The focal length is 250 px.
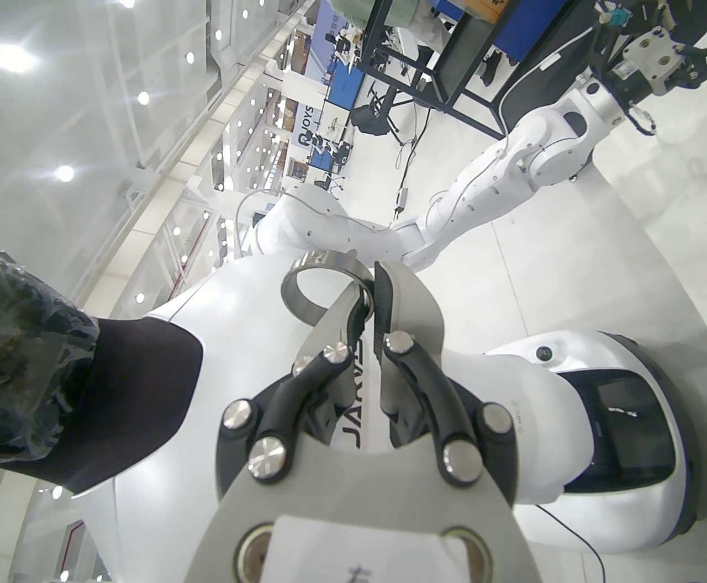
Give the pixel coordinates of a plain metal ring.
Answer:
[320,275]

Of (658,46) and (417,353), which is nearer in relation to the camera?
(417,353)

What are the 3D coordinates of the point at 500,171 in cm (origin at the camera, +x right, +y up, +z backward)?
(19.4, 15.6, -37.7)

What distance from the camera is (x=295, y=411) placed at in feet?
0.218

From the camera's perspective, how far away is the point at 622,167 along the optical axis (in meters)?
0.428

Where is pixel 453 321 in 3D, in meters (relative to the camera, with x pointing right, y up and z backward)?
(0.497, -0.308, -1.546)

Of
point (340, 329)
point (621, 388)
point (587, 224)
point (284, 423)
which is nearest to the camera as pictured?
point (284, 423)

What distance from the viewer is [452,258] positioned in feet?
5.665

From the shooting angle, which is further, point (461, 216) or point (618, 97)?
point (461, 216)

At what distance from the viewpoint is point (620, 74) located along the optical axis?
0.994 feet

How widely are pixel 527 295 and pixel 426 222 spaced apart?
94.4 centimetres

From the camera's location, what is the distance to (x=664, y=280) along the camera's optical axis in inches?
30.41

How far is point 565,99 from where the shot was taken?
13.35 inches

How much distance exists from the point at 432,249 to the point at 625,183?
33.6 cm

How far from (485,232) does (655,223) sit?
1.192 meters

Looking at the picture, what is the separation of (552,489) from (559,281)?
93.4 centimetres

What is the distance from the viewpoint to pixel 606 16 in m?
0.274

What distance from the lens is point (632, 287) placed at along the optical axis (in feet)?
2.748
